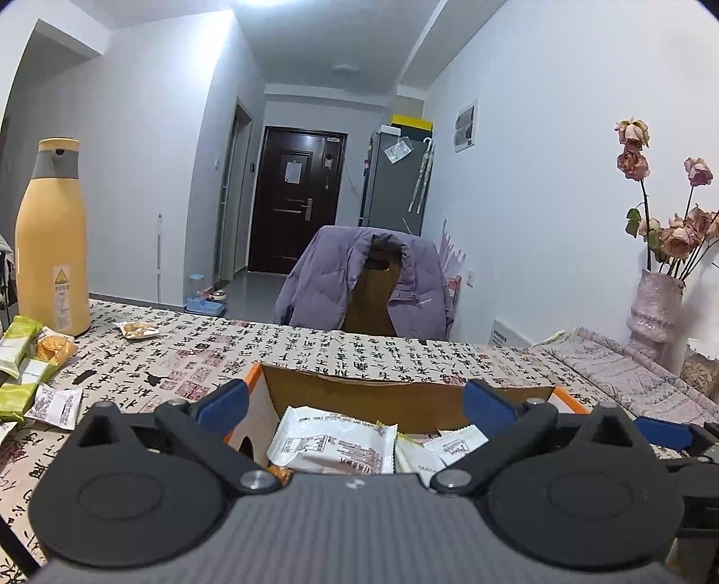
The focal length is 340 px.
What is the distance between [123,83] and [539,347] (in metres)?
3.399

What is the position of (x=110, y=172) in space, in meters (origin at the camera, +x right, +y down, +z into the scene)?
(-2.081, -1.076, 2.119)

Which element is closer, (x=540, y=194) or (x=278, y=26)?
(x=540, y=194)

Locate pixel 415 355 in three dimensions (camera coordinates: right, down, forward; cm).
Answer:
(10.0, 9.5, 56.9)

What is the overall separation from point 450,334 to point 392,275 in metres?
1.080

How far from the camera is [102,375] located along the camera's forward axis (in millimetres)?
323

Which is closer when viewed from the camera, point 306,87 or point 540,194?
point 540,194

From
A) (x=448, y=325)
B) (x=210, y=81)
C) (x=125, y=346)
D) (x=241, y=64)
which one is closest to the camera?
(x=125, y=346)

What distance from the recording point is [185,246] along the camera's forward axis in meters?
2.410

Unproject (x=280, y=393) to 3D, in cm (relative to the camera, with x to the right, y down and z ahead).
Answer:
(-7.4, 9.1, 31.0)

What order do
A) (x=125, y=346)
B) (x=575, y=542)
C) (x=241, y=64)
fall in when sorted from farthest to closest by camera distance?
(x=241, y=64) → (x=125, y=346) → (x=575, y=542)

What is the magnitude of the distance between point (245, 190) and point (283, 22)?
2232mm

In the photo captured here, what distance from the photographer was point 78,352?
35.2cm

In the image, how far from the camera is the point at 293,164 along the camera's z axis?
170.76 inches

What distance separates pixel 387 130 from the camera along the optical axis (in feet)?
9.108

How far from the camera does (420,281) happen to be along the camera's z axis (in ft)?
3.824

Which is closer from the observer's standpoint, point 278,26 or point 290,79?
point 278,26

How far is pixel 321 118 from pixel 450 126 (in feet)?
8.057

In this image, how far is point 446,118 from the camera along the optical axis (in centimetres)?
251.2

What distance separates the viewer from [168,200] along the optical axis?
2.279 metres

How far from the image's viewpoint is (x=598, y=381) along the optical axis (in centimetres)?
49.7

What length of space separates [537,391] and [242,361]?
1.253 feet

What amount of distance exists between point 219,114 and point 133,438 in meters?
3.192
